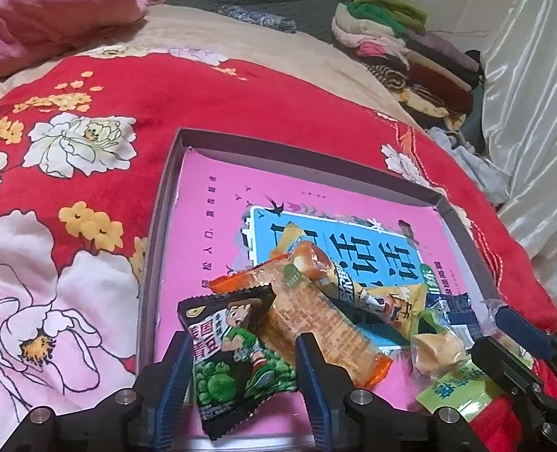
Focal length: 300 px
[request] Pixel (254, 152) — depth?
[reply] 25.6 cm.
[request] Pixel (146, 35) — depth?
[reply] 59.8 cm.
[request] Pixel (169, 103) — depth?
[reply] 30.6 cm.
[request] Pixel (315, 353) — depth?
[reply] 9.7 cm.
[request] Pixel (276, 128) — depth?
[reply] 34.8 cm.
